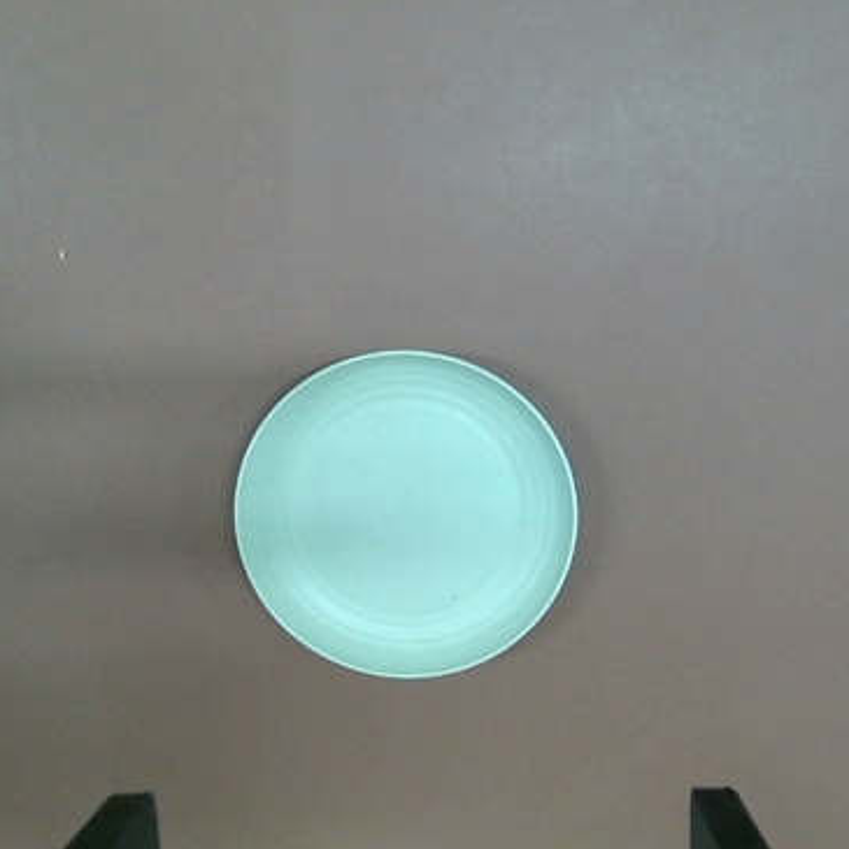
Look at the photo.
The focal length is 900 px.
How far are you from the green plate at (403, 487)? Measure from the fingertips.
It measures 443 mm.
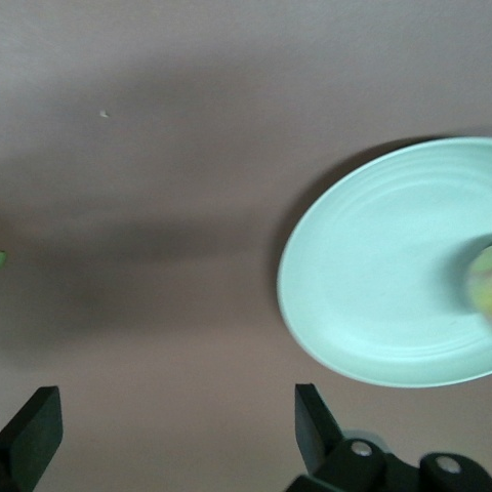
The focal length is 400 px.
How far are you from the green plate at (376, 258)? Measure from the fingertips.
It measures 217 mm.
